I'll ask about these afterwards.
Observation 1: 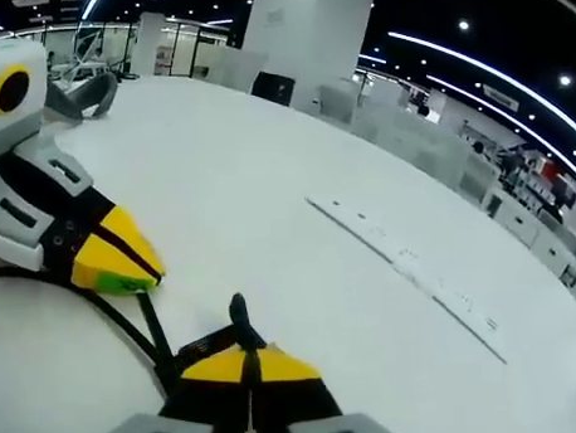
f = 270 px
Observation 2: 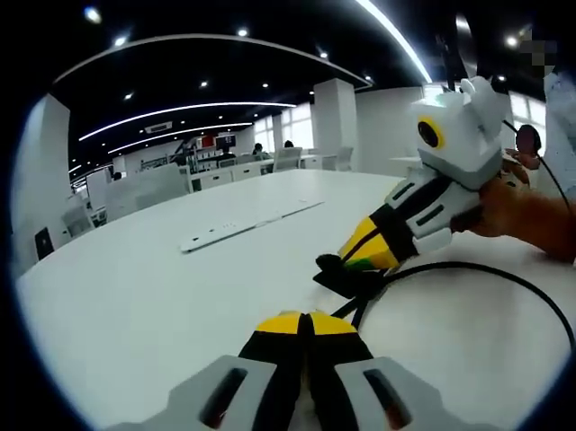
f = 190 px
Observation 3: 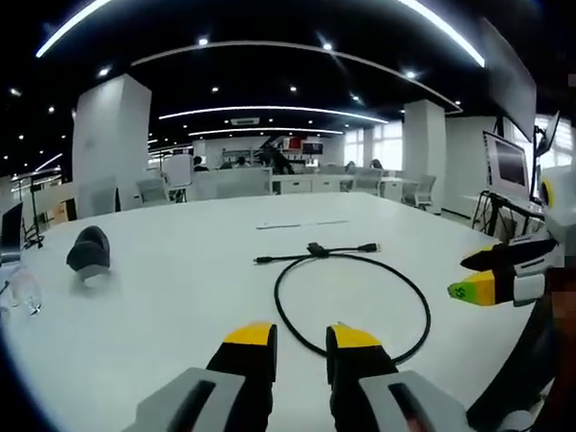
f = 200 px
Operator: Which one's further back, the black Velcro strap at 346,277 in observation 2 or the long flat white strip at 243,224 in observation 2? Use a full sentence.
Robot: Between the black Velcro strap at 346,277 in observation 2 and the long flat white strip at 243,224 in observation 2, the one lying at greater depth is the long flat white strip.
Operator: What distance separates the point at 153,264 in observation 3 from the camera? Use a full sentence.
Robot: The point at 153,264 in observation 3 is at a depth of 352 mm.
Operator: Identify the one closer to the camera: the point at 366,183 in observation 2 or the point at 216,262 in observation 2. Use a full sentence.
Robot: Weighing the point at 366,183 in observation 2 against the point at 216,262 in observation 2 for camera distance, the nearer is the point at 216,262 in observation 2.
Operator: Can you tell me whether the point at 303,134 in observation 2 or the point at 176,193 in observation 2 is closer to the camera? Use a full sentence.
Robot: Between the point at 303,134 in observation 2 and the point at 176,193 in observation 2, the one more in the foreground is the point at 176,193 in observation 2.
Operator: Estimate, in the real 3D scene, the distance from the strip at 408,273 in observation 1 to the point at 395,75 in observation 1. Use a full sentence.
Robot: The actual distance between the strip at 408,273 in observation 1 and the point at 395,75 in observation 1 is close to 6156 mm.
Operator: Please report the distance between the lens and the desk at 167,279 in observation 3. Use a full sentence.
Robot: The desk at 167,279 in observation 3 appears at a camera distance of 302 mm.
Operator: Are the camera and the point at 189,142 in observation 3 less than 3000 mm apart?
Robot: No.
